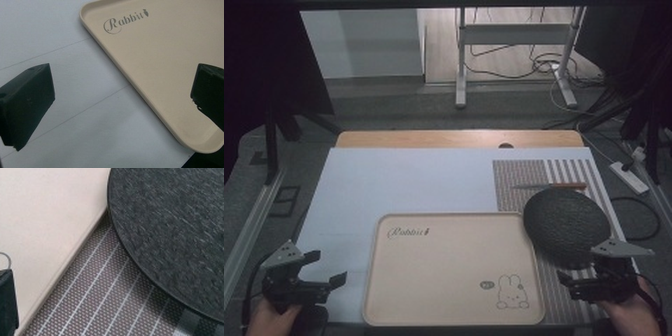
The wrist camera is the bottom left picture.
As far as I can tell, point (184, 182) is 21 cm from the camera.
In this image, the depth of point (75, 258) is roughly 19 cm.
In camera coordinates, point (48, 252) has a depth of 20 cm.
Measured in 3D, the distance from point (75, 258) to point (153, 210) is 7 cm.
Looking through the camera, point (153, 210) is about 19 cm away.
The depth of point (86, 197) exceeds that of point (122, 303) by 5 cm.
Point (212, 202) has a depth from the camera of 20 cm.
The straight-line distance between point (122, 303) and point (184, 182) is 11 cm.
